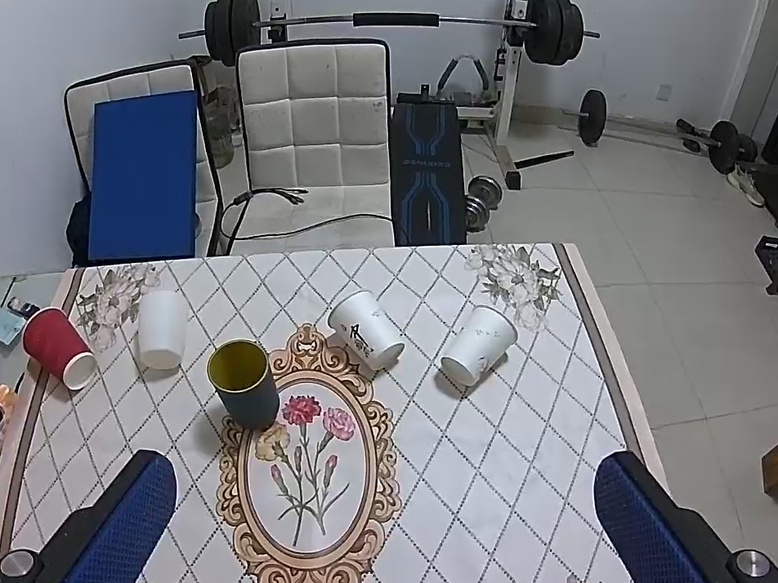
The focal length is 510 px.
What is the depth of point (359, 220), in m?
1.59
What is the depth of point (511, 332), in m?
0.73
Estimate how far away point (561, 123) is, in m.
3.12
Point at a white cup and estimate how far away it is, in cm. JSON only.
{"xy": [485, 336], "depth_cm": 71.6}
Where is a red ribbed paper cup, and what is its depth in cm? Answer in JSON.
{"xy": [50, 340], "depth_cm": 69.6}
